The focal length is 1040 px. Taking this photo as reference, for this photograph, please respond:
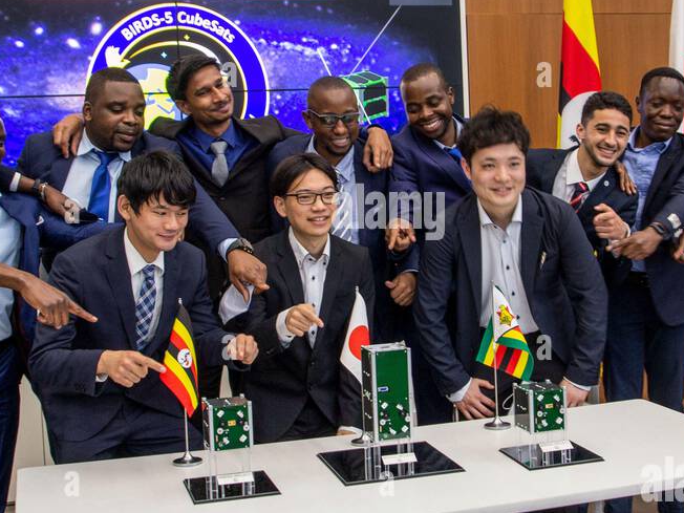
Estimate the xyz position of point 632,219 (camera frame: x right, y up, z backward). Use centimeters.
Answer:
(106, 13, -376)

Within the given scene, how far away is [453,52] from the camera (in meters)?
5.39

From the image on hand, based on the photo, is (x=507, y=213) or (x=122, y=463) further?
(x=507, y=213)

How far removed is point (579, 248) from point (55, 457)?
1726 mm

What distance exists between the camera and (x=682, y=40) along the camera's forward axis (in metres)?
5.50

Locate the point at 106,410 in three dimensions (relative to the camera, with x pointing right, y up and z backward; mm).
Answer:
(-642, -422, -2877)

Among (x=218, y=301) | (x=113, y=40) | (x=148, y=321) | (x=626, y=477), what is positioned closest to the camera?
(x=626, y=477)

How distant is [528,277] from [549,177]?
2.13 feet

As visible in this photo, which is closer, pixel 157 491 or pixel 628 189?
pixel 157 491

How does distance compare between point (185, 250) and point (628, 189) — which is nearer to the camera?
point (185, 250)

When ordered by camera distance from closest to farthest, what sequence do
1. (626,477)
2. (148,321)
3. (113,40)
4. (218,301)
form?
(626,477)
(148,321)
(218,301)
(113,40)

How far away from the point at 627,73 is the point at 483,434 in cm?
336

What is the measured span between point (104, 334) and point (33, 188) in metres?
0.68

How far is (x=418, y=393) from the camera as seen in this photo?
375 centimetres

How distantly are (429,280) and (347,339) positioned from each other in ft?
1.69

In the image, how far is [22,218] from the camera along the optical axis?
3.20 metres

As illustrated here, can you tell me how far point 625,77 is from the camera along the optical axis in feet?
18.7

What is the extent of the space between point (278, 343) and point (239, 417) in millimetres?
514

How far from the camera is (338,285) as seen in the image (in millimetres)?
3159

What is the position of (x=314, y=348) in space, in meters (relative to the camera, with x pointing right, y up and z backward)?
(-0.08, -0.28, -3.13)

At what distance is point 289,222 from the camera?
130 inches

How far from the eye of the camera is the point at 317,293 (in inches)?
126

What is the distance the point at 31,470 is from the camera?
275 centimetres
